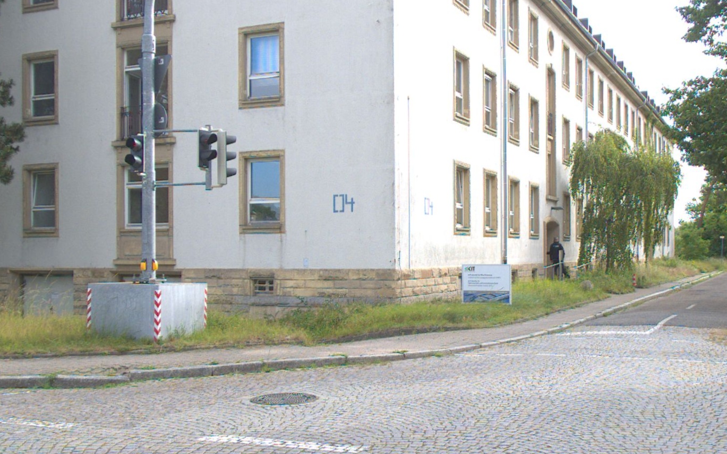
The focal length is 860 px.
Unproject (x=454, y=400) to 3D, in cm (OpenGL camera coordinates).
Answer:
(98, -178, -914)

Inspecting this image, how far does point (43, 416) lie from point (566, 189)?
34734 millimetres

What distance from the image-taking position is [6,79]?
2935cm

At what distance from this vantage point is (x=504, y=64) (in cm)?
3178

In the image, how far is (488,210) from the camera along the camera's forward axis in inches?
1203

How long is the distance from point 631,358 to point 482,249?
1686cm

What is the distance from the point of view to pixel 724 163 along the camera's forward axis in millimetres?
26452

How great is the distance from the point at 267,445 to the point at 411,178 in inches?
679

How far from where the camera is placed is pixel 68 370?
12.6 meters

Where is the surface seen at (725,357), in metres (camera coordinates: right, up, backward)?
(5.55, -1.91, -12.78)

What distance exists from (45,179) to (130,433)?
77.6 feet

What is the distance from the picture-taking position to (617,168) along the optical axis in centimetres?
3880

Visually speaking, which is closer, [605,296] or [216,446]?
[216,446]

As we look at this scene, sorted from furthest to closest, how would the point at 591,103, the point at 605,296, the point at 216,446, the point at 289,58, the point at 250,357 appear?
1. the point at 591,103
2. the point at 605,296
3. the point at 289,58
4. the point at 250,357
5. the point at 216,446

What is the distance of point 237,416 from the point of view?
8.68 metres

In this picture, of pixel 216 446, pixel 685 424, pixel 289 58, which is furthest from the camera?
pixel 289 58

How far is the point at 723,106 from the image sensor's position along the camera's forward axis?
27.3m

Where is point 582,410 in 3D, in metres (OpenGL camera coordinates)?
(2.16, -1.73, -8.31)

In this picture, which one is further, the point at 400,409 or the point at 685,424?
the point at 400,409

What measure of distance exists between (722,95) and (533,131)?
9.24 meters

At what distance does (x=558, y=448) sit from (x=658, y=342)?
353 inches

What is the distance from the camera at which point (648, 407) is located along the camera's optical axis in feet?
27.7

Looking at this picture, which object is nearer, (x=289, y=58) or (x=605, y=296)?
(x=289, y=58)
